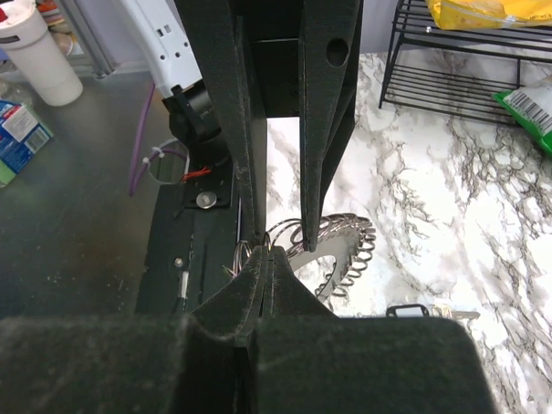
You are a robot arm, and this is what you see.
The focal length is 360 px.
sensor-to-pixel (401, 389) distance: 1.2 inches.
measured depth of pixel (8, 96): 25.0 inches.
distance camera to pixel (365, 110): 24.1 inches.
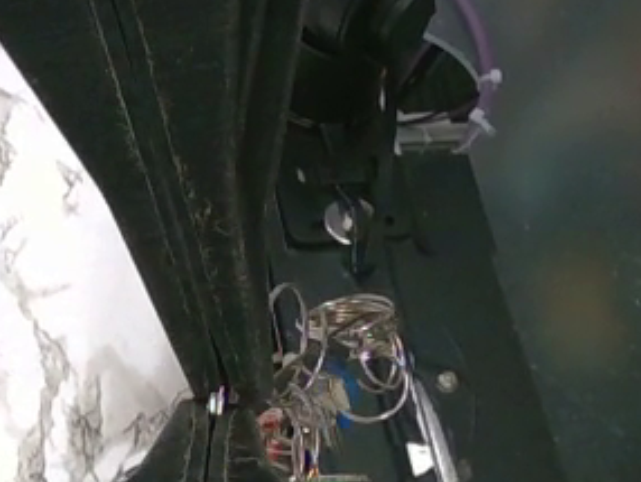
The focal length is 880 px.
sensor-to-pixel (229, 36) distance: 4.4 inches.
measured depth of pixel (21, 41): 4.3 inches.
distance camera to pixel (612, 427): 17.5 inches.
